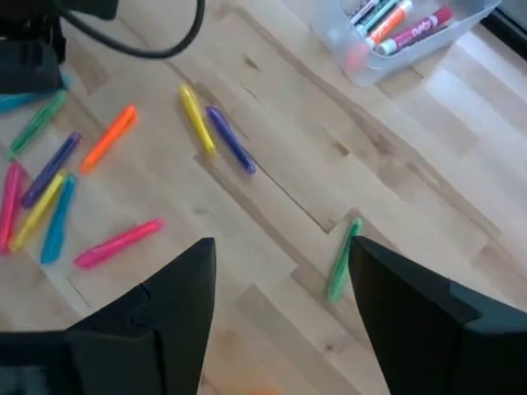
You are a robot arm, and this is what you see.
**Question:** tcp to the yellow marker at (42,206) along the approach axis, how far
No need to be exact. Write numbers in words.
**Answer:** twenty-two centimetres

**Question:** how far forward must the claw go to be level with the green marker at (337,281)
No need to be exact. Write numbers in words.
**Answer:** twenty centimetres

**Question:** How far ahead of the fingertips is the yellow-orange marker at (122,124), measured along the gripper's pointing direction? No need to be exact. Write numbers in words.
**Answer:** twenty-eight centimetres

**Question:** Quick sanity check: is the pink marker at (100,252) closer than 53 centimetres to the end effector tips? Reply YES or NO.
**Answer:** YES

